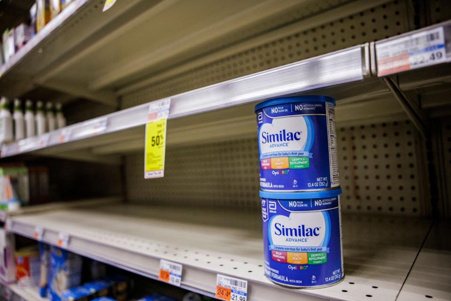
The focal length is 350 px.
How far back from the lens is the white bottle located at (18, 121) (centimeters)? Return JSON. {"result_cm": 129.9}
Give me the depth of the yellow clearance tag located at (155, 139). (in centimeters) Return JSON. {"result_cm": 62.8}
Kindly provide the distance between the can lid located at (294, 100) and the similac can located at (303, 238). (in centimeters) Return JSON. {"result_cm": 17.8}
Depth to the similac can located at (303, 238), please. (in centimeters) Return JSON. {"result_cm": 45.4}
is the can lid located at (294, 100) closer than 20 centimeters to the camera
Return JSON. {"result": false}
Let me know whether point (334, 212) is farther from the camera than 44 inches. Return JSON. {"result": false}
